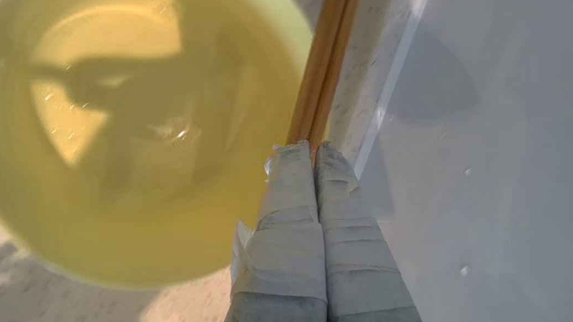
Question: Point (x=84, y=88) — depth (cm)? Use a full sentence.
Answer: Point (x=84, y=88) sits 13.9 cm from the camera.

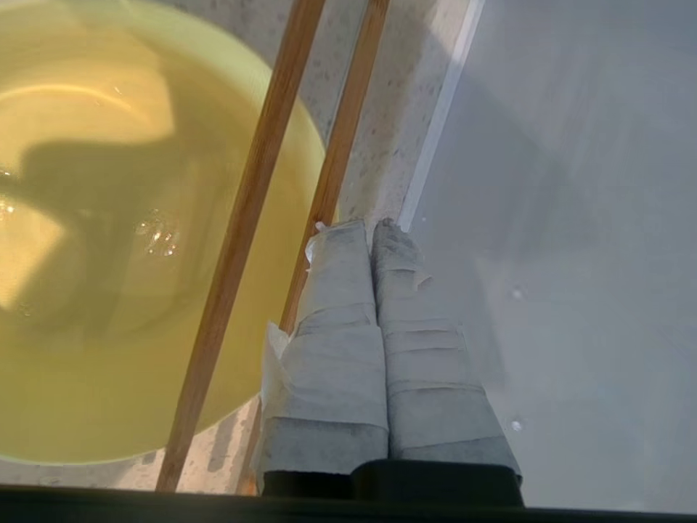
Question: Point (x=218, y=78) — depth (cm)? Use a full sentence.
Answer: Point (x=218, y=78) sits 13.8 cm from the camera.

